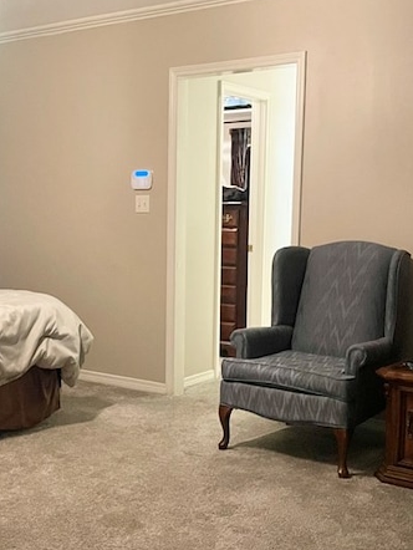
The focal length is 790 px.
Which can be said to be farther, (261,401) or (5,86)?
(5,86)

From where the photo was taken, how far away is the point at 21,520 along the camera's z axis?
2.98 meters

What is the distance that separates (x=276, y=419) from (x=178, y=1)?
2.65m

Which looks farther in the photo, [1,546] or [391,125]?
[391,125]

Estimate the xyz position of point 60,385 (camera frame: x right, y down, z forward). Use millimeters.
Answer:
(-819, 617, 4384)

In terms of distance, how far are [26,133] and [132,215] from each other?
43.9 inches

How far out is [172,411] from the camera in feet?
15.4

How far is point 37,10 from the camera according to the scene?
5.37 metres

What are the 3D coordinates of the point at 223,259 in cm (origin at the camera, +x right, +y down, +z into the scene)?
(13, -12, 634)

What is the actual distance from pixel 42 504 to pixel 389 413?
1577 millimetres

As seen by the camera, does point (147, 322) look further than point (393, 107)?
Yes

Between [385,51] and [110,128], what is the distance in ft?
6.15

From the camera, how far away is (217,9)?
479 centimetres

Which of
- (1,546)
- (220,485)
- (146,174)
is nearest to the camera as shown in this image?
(1,546)

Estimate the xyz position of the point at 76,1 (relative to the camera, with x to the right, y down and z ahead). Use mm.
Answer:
(-843, -1760, 5164)

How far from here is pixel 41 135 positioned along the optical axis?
18.3ft

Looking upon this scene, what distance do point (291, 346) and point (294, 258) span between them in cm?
48

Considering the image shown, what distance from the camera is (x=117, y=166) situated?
17.2 feet

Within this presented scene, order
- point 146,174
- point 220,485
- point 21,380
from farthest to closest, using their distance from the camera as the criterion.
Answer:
point 146,174 > point 21,380 > point 220,485

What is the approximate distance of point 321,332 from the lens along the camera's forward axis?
4.19 meters

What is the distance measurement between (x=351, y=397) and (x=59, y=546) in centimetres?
148

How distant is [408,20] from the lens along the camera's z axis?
4161mm

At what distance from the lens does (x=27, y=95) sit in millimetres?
5638
